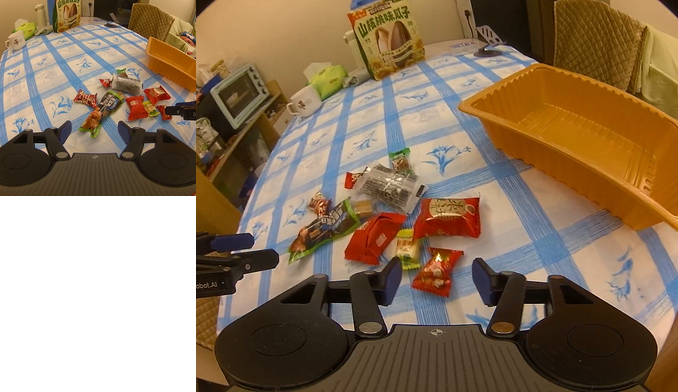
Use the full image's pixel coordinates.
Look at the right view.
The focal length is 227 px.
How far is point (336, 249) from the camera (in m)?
0.246
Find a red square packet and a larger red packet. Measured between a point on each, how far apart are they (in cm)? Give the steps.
Red square packet: pixel (374, 238), depth: about 21.6 cm
Larger red packet: pixel (452, 219), depth: about 20.3 cm
Offset across the image: about 7.8 cm
Depth offset = 21.6 - 20.3 = 1.3 cm
Total distance = sqrt(offset across the image^2 + depth offset^2) = sqrt(7.8^2 + 1.3^2) = 7.9 cm
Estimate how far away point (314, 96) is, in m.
0.558
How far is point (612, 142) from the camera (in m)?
0.244
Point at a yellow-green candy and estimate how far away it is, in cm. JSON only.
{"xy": [407, 249], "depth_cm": 21.1}
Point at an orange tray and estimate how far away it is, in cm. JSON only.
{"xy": [536, 87], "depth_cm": 30.5}
